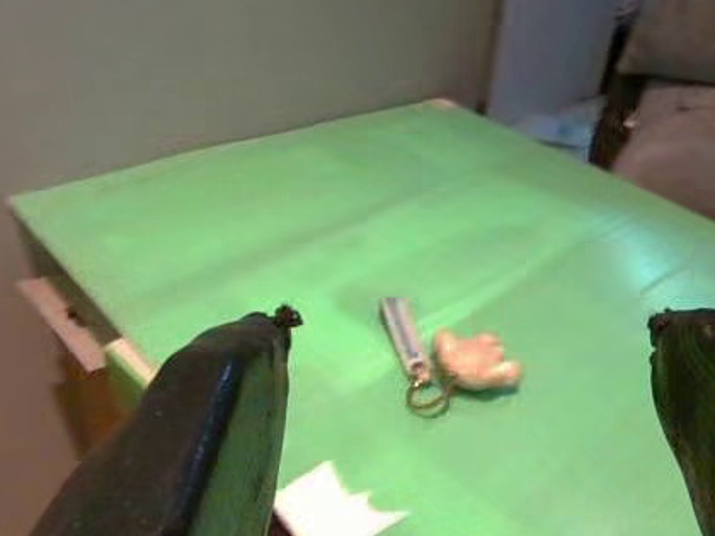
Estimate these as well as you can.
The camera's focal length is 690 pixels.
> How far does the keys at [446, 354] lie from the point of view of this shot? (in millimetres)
368 mm
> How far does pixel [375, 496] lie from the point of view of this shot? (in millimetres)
308 mm
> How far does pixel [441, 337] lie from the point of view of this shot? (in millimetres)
379 mm
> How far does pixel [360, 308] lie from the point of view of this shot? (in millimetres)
426 mm
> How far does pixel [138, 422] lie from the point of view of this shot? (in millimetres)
71 mm
